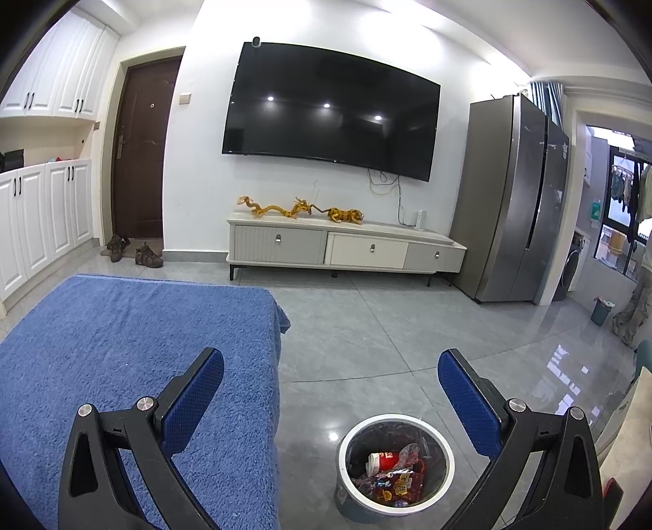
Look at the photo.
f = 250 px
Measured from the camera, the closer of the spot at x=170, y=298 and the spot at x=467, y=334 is the spot at x=170, y=298.
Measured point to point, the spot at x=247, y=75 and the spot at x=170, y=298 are 1.65 m apart.
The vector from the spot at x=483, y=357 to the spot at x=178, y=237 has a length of 2.24 m.
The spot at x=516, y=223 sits 1.53 m from the camera.
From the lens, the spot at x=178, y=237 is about 1.70 m away.
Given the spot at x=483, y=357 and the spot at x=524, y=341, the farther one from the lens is the spot at x=524, y=341.
